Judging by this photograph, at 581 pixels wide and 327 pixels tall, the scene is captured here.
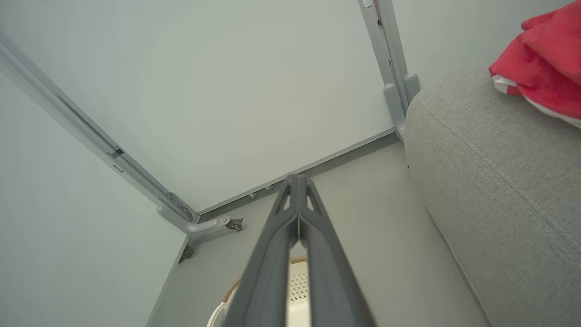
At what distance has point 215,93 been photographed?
2.389ft

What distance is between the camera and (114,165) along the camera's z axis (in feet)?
2.48

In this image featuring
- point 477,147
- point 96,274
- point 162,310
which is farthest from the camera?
point 162,310

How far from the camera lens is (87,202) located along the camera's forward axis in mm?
644

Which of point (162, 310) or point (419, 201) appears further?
point (162, 310)

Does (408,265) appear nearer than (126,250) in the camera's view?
Yes

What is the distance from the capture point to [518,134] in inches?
8.91

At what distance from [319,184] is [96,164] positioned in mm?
767

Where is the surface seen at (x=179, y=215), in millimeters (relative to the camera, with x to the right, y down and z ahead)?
(-447, 217, 901)

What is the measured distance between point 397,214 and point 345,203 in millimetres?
167

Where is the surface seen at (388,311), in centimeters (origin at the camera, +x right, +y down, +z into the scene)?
(20.8, 31.2, 45.8)

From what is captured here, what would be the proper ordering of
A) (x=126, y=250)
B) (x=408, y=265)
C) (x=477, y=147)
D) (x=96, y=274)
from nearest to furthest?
(x=477, y=147) → (x=408, y=265) → (x=96, y=274) → (x=126, y=250)

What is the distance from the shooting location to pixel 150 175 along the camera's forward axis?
91.3 centimetres

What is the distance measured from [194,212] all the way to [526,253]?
42.58 inches

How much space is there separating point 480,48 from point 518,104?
1.832 ft

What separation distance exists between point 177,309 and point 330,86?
0.93m

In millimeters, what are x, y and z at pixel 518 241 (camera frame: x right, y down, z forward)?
(213, 73, 196)

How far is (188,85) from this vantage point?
2.342 ft

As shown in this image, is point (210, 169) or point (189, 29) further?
point (210, 169)

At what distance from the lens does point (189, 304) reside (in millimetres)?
760

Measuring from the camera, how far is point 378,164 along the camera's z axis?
2.586 feet

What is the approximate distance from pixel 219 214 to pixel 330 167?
0.58 m

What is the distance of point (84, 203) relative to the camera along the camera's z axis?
63.5 cm
